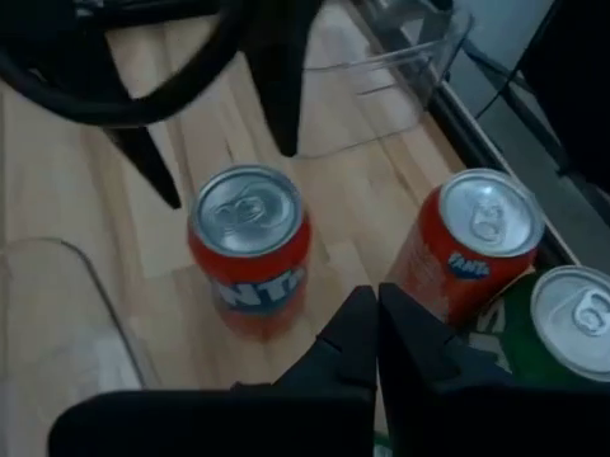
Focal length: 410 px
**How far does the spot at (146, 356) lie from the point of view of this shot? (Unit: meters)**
0.284

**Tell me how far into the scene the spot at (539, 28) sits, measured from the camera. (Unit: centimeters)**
148.4

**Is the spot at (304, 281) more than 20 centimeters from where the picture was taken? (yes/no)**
yes

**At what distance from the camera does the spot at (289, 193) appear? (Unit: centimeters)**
20.9

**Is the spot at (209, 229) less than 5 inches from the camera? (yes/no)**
no

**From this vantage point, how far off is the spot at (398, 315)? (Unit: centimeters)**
8.3

